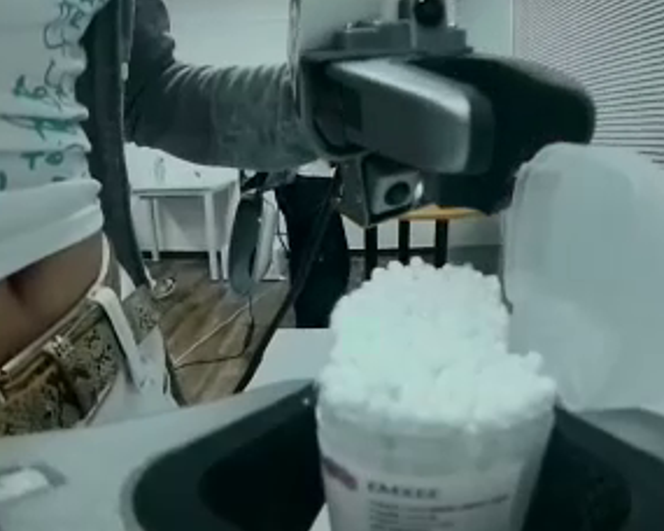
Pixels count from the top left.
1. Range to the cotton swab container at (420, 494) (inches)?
2.5 inches
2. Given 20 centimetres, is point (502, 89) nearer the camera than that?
Yes
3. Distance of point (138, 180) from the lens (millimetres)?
3043 millimetres
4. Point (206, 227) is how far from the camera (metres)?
2.952 metres
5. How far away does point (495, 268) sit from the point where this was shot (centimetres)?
211.5 centimetres
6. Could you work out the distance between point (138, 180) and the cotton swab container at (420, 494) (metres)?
3.550 metres
